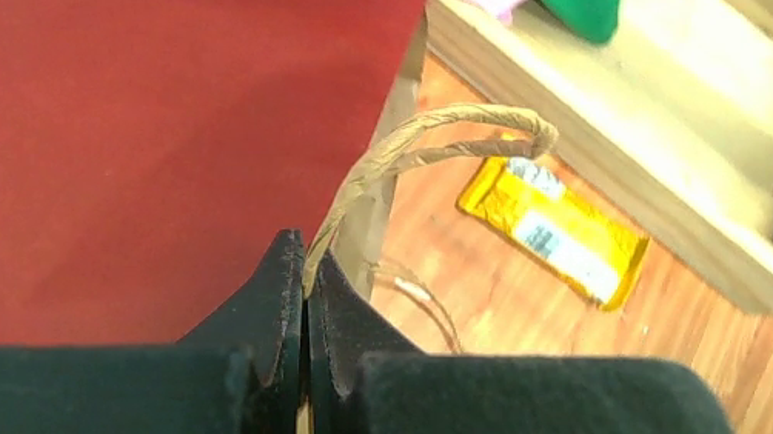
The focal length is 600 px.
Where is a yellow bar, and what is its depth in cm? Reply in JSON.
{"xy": [552, 231], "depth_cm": 40.6}
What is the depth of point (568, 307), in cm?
41.5
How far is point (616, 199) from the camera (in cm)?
43.8
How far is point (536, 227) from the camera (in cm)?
40.7
